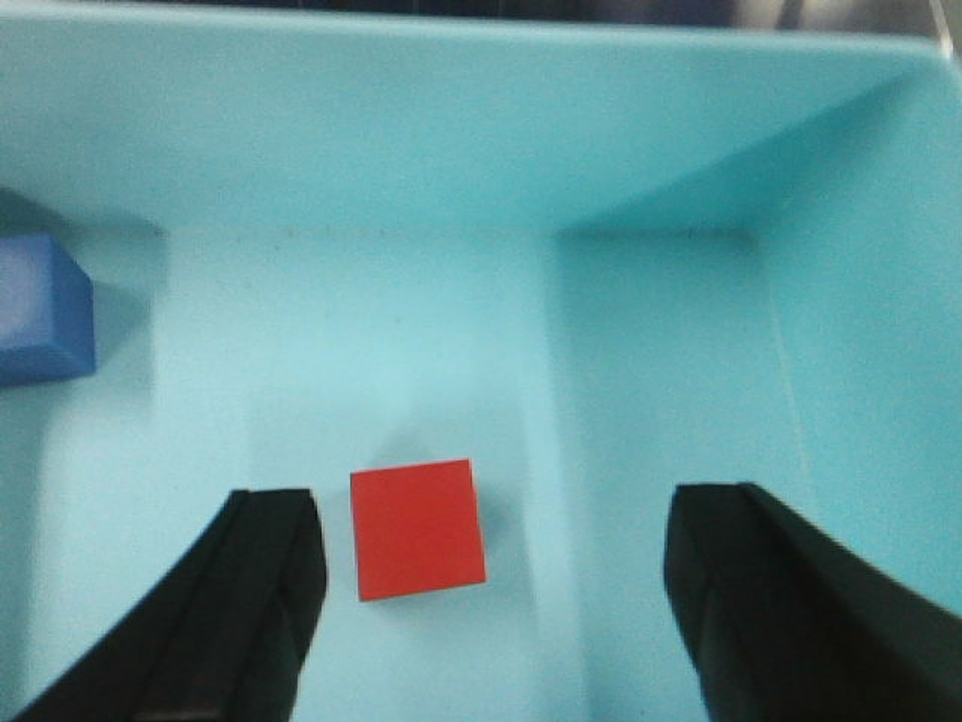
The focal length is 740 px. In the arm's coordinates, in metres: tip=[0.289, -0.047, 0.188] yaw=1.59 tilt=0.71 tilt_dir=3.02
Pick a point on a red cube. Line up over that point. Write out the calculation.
Red cube: at (418, 527)
Going straight down, the gripper lands at: (432, 550)
Gap right in the image ≈ -0.004 m
Gap up in the image ≈ 0.006 m
Image right, in the arm's axes = (cos(yaw), sin(yaw)) = (cos(1.59), sin(1.59)) = (-0.019, 1.000)
Image up, in the arm's axes = (-sin(yaw), cos(yaw)) = (-1.000, -0.019)
Move = gap right · image right + gap up · image up = -0.004 · (-0.019, 1.000) + 0.006 · (-1.000, -0.019) = (-0.006, -0.004) m
Goal = tip + move = (0.289, -0.047) + (-0.006, -0.004) = (0.283, -0.051) m
Distance to move = √((-0.006)² + (-0.004)²) = 0.007 m
Lined up before the move (within 0.02 m)? 0.007 < 0.02, so yes
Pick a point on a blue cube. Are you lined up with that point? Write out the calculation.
Blue cube: at (38, 309)
Going straight down, the gripper lands at: (432, 550)
Gap right in the image ≈ -0.116 m
Gap up in the image ≈ 0.065 m
Image right, in the arm's axes = (cos(yaw), sin(yaw)) = (cos(1.59), sin(1.59)) = (-0.019, 1.000)
Image up, in the arm's axes = (-sin(yaw), cos(yaw)) = (-1.000, -0.019)
Move = gap right · image right + gap up · image up = -0.116 · (-0.019, 1.000) + 0.065 · (-1.000, -0.019) = (-0.063, -0.117) m
Goal = tip + move = (0.289, -0.047) + (-0.063, -0.117) = (0.226, -0.164) m
Distance to move = √((-0.063)² + (-0.117)²) = 0.133 m
Lined up (within 0.02 m)? 0.133 ≥ 0.02, so no
